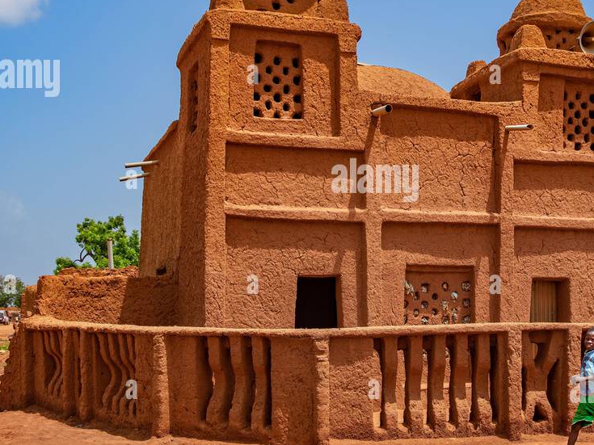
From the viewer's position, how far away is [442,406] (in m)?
8.65

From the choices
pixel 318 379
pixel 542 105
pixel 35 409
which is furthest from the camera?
pixel 542 105

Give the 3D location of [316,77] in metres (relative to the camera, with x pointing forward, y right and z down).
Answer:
(12.48, 0.30, -2.18)

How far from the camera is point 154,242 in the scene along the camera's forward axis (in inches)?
624

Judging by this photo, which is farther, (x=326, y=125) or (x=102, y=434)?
(x=326, y=125)

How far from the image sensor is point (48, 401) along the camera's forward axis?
11.2 metres

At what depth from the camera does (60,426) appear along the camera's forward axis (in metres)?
9.95

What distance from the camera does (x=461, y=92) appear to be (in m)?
15.8

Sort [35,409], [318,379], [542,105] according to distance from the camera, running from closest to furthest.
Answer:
1. [318,379]
2. [35,409]
3. [542,105]

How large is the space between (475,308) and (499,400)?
4131mm

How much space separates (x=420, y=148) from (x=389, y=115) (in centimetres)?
72

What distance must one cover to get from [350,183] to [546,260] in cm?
362

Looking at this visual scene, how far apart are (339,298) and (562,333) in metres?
4.12

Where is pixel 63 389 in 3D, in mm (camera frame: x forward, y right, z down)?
(10701, -2911, 2097)

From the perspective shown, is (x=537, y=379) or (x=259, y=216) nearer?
(x=537, y=379)

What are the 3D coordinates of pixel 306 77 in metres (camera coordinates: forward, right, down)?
(12.43, 0.15, -2.17)

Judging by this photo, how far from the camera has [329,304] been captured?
52.6 ft

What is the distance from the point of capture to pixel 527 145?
13290 millimetres

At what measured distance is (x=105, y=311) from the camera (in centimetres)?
1276

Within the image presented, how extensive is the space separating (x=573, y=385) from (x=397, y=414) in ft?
6.56

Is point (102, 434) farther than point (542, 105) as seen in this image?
No

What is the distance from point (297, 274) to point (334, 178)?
5.09ft

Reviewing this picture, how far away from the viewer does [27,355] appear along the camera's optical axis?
11.9m
